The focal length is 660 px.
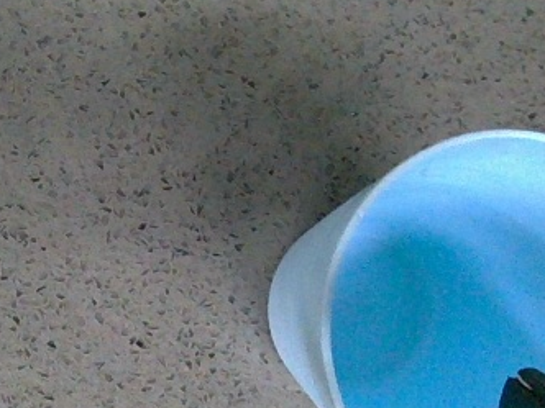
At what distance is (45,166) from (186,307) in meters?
0.060

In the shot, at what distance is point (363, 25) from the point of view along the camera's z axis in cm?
22.7

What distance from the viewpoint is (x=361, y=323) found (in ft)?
0.677

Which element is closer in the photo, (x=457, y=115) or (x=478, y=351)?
(x=478, y=351)

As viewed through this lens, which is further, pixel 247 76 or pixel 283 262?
pixel 247 76

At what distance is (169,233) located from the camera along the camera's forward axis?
199 mm

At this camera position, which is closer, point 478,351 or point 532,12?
point 478,351

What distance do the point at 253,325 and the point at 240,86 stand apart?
7.6 cm

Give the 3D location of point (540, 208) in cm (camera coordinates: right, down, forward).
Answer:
(6.0, 0.2, 15.8)

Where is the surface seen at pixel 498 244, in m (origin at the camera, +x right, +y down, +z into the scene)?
(0.058, 0.011, 0.180)

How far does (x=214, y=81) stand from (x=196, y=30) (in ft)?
0.057

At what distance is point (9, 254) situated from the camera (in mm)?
185

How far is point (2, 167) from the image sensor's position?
0.618ft

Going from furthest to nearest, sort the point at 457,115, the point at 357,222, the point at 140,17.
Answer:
the point at 457,115
the point at 140,17
the point at 357,222

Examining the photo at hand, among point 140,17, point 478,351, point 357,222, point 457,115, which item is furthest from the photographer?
point 457,115

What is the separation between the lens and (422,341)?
8.17 inches

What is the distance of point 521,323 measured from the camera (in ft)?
0.574

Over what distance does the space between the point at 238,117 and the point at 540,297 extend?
10.0 cm

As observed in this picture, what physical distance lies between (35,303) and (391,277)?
110 millimetres

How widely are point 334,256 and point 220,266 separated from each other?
0.281ft

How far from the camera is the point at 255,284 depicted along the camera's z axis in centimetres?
20.3

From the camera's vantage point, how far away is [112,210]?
0.640 feet

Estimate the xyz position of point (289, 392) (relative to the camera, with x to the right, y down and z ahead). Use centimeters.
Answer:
(0.5, 5.8, 20.1)
